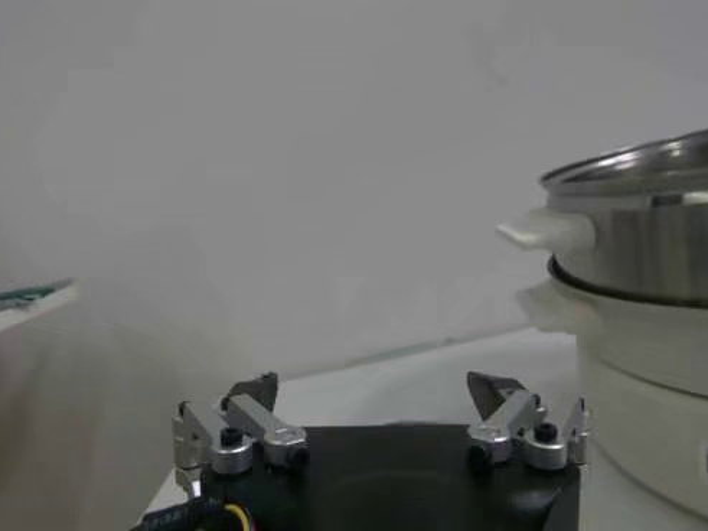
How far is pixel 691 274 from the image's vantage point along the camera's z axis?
25.6 centimetres

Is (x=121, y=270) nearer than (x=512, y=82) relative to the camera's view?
No

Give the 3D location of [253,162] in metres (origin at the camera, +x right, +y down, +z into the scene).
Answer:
(-0.137, -0.140, 0.645)

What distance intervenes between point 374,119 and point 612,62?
30.4cm

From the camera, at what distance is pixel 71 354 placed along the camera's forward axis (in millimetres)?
715

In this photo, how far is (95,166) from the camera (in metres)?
0.66

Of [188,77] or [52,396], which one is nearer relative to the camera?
[188,77]

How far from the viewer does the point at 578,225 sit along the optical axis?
1.012 feet

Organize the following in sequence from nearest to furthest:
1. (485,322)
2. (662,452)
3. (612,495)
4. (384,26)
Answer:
(662,452) < (612,495) < (384,26) < (485,322)

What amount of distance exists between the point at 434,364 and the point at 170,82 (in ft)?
1.68

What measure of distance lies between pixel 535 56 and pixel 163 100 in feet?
1.60

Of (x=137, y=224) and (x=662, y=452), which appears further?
(x=137, y=224)

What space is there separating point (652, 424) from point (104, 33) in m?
0.74

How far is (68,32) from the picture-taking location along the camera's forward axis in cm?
62.7

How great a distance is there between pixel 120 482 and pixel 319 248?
0.51 meters

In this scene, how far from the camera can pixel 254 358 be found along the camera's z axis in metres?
0.70

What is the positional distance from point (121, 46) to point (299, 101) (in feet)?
0.82

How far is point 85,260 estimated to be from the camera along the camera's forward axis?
685mm

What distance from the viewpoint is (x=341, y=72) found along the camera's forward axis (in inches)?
24.27

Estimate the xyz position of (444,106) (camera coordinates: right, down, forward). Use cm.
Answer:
(11.8, -20.6, 61.6)

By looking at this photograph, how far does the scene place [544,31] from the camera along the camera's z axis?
0.59m

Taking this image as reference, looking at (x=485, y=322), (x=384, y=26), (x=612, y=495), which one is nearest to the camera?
(x=612, y=495)

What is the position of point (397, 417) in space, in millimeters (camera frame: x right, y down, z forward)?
(47, 164, 511)
